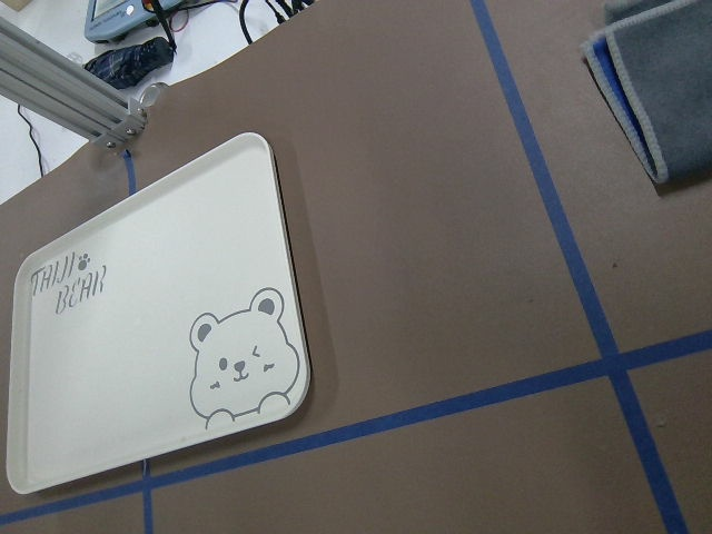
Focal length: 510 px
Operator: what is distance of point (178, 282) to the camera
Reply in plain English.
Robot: Roughly 49.0cm from the viewpoint.
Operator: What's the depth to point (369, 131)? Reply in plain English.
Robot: It's roughly 43.0cm from the lens.
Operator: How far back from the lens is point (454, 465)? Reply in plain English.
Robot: It's about 33.3cm away.
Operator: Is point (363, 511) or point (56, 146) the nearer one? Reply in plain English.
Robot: Point (363, 511), I think.
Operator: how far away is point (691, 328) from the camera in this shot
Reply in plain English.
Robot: Its depth is about 29.0cm.
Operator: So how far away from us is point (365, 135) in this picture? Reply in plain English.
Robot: Maybe 43.1cm.
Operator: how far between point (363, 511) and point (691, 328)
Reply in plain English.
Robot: I'd say 23.6cm.
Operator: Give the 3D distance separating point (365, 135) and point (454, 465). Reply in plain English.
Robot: Straight line: 26.4cm.
